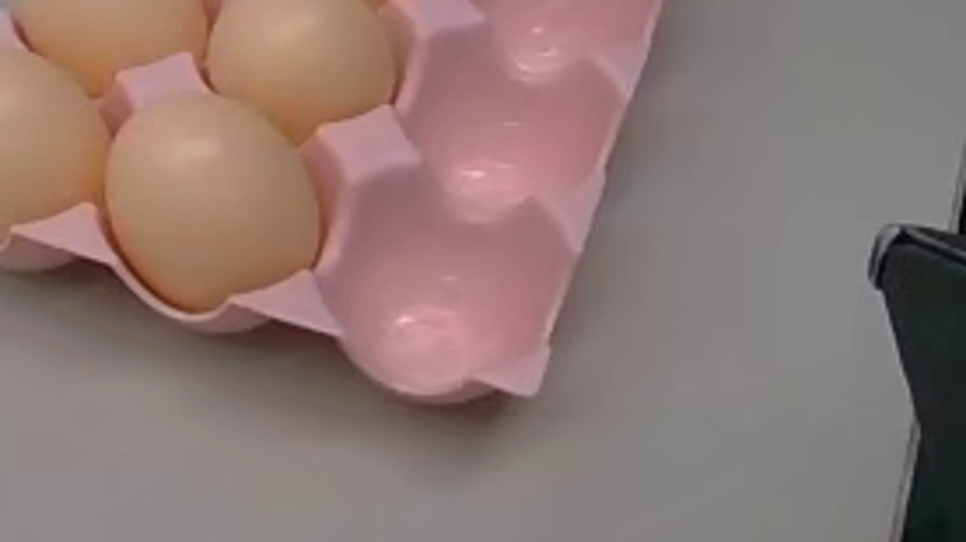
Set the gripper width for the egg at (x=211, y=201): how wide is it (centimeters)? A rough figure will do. About 4 cm.
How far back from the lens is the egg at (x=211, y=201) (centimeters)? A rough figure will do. About 25 cm.
